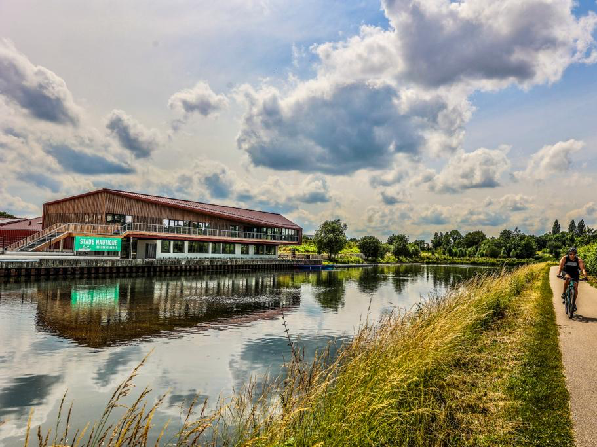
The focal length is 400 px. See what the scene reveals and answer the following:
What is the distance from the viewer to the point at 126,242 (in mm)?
49656

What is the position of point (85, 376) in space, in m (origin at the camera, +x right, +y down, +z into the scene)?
(-5.68, 4.09, 10.70)

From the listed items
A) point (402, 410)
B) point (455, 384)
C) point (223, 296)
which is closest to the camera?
point (402, 410)

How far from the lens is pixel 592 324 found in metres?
11.5

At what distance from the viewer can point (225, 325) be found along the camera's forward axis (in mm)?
17766

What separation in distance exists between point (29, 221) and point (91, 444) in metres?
66.8

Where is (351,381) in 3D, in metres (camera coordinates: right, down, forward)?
(0.82, 2.46, 6.23)

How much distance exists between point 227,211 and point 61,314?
48425 millimetres

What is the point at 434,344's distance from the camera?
275 inches

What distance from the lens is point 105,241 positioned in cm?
4469

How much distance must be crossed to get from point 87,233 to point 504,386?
46227mm

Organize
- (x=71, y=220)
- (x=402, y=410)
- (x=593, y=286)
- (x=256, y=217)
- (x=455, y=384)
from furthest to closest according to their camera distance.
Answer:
(x=256, y=217), (x=71, y=220), (x=593, y=286), (x=455, y=384), (x=402, y=410)

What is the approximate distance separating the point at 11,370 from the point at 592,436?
522 inches

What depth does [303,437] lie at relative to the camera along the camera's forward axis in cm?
488

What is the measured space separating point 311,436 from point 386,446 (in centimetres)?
98

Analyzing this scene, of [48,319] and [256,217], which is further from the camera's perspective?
[256,217]

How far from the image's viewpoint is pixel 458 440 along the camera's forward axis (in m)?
5.38

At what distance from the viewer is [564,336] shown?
1018cm

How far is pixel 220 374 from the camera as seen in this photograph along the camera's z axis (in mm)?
11102

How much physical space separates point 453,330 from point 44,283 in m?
33.2

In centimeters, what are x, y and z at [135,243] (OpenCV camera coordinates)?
(-2068, 257, 5084)

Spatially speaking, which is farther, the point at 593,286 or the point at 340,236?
the point at 340,236

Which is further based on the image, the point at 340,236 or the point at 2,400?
the point at 340,236
